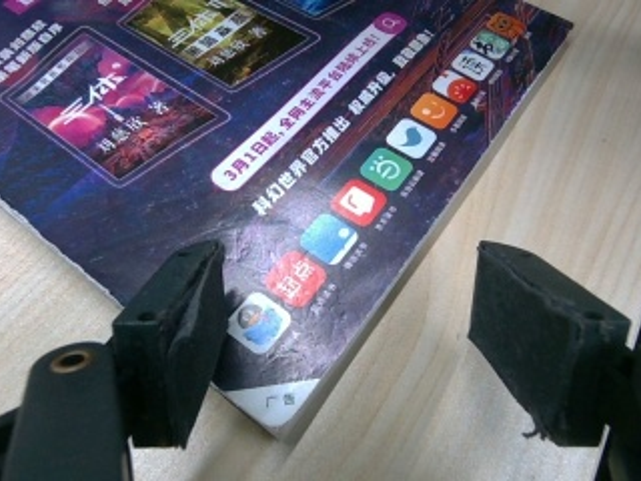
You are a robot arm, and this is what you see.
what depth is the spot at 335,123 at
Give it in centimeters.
13.7 centimeters.
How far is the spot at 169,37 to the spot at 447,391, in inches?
5.8 inches.
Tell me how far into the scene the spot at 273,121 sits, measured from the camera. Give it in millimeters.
137 millimeters.
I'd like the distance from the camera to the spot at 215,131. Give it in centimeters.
13.4 centimeters.
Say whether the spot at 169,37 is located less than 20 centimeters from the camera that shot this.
Yes.
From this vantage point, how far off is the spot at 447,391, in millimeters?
108 millimeters.
